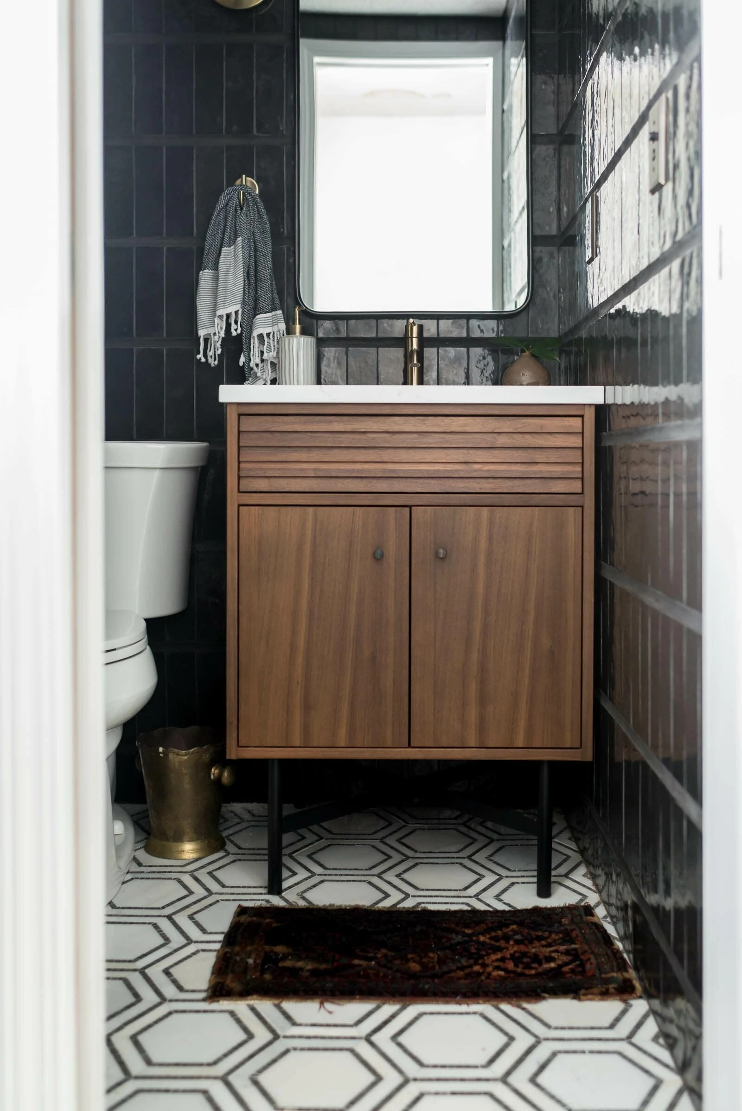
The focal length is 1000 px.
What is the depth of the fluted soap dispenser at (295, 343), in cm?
233.0
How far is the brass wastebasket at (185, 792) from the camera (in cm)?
218.0
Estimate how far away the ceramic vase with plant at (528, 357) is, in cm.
221.1
